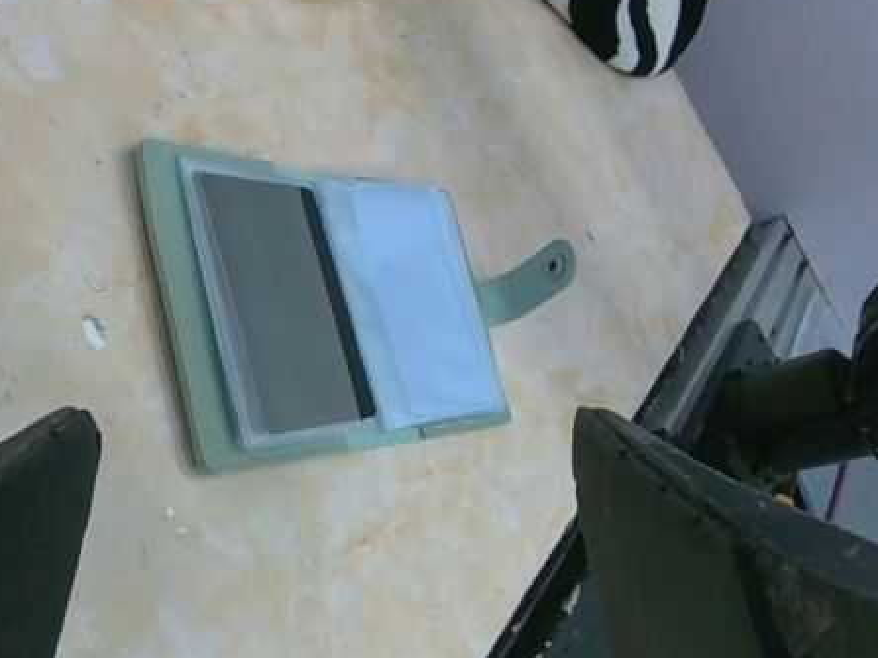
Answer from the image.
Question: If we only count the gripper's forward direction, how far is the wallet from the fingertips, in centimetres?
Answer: 11

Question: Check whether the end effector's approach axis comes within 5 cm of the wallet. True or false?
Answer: false

